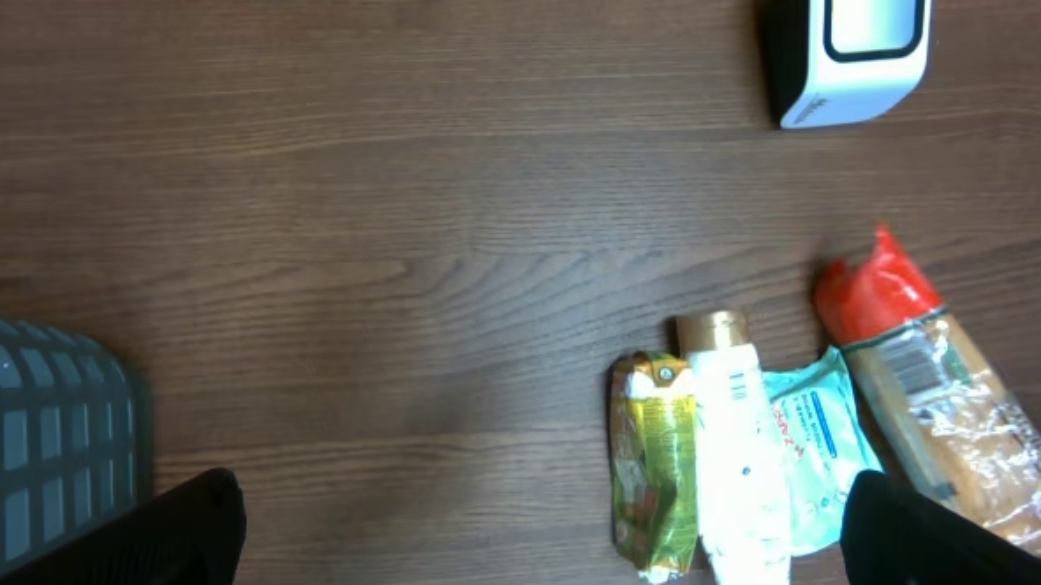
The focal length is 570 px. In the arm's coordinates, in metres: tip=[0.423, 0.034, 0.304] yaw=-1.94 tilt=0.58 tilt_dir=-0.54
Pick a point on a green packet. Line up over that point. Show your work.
Green packet: pixel (650, 386)
Where the gripper would land: (482, 396)
Error right in the image ≈ 0.103 m
Error up in the image ≈ 0.010 m
Image right, in the arm's axes = (cos(yaw), sin(yaw)) = (cos(-1.94), sin(-1.94)) = (-0.361, -0.933)
Image up, in the arm's axes = (-sin(yaw), cos(yaw)) = (0.933, -0.361)
Move = error right · image right + error up · image up = 0.103 · (-0.361, -0.933) + 0.010 · (0.933, -0.361) = (-0.028, -0.100) m
New position = tip + move = (0.423, 0.034) + (-0.028, -0.100) = (0.395, -0.066) m
Length of the move = √((-0.028)² + (-0.100)²) = 0.104 m
Lined up already (within 0.02 m)? 0.104 ≥ 0.02, so no
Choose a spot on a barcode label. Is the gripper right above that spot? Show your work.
Barcode label: pixel (906, 351)
Where the gripper would land: (482, 396)
Error right in the image ≈ 0.287 m
Error up in the image ≈ 0.034 m
Image right, in the arm's axes = (cos(yaw), sin(yaw)) = (cos(-1.94), sin(-1.94)) = (-0.361, -0.933)
Image up, in the arm's axes = (-sin(yaw), cos(yaw)) = (0.933, -0.361)
Move = error right · image right + error up · image up = 0.287 · (-0.361, -0.933) + 0.034 · (0.933, -0.361) = (-0.072, -0.280) m
New position = tip + move = (0.423, 0.034) + (-0.072, -0.280) = (0.351, -0.246) m
Length of the move = √((-0.072)² + (-0.280)²) = 0.289 m
Lined up (within 0.02 m)? 0.289 ≥ 0.02, so no
